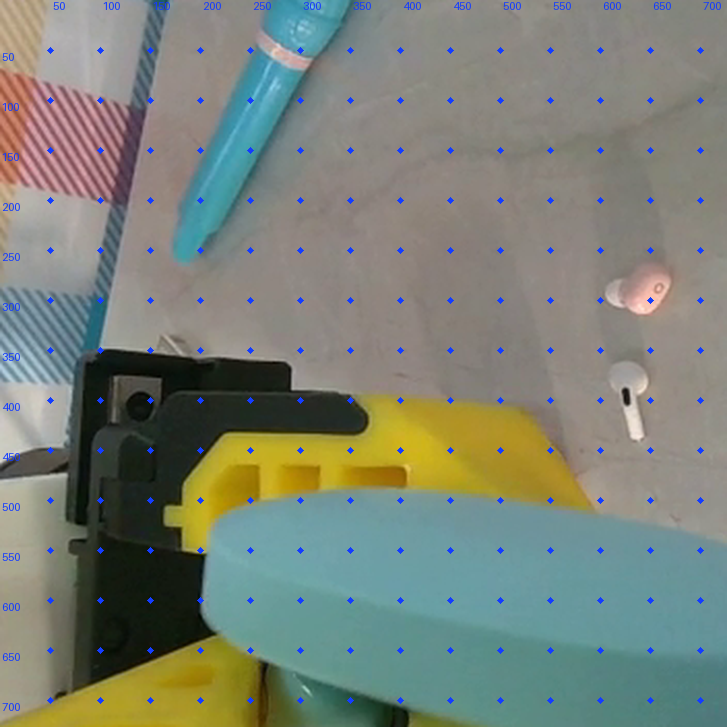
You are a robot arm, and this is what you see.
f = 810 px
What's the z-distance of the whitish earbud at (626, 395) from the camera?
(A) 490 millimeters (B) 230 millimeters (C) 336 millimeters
(C)
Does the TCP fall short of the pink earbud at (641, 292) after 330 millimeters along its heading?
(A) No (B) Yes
(A)
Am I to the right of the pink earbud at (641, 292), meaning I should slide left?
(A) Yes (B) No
(B)
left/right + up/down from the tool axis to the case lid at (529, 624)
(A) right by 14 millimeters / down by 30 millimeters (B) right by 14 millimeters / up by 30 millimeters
(B)
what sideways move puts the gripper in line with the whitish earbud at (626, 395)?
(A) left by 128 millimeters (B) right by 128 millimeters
(B)
